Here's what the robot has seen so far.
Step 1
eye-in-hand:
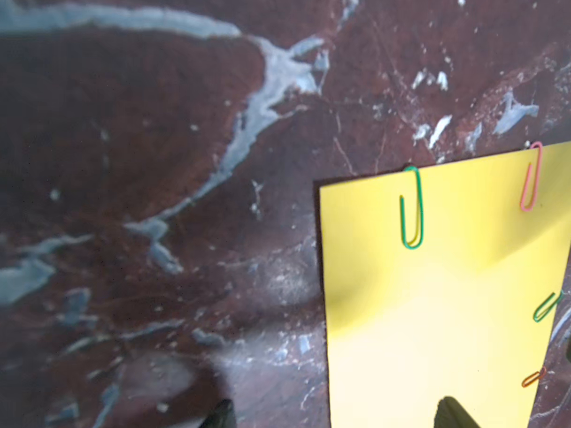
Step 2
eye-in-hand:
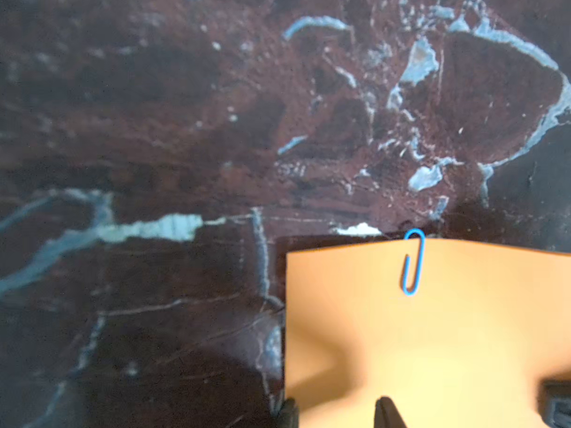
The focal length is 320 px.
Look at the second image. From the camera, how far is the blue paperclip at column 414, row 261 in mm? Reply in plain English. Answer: It's about 95 millimeters away.
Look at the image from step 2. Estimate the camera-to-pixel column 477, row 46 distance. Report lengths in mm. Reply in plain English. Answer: 94 millimeters from the camera.
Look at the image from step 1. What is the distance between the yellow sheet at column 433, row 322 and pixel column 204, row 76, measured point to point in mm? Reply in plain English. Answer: Estimated: 121 millimeters.
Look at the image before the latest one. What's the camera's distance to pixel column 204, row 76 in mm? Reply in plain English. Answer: It's 77 millimeters away.
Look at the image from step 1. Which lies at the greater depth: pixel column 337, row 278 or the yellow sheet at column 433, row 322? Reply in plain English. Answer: The yellow sheet at column 433, row 322 sits farther back.
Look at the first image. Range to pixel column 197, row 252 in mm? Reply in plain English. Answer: It's 87 millimeters away.
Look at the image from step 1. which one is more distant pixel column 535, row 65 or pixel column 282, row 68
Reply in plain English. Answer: Pixel column 535, row 65, by depth.
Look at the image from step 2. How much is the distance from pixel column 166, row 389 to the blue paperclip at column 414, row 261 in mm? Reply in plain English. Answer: That's roughly 77 millimeters.
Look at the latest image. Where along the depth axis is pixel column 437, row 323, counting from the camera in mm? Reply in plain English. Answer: Estimated at 97 millimeters.
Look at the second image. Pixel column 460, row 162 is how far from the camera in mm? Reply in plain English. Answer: Maybe 99 millimeters.
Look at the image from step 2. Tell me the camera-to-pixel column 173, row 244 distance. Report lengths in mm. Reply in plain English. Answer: Somewhere near 80 millimeters.
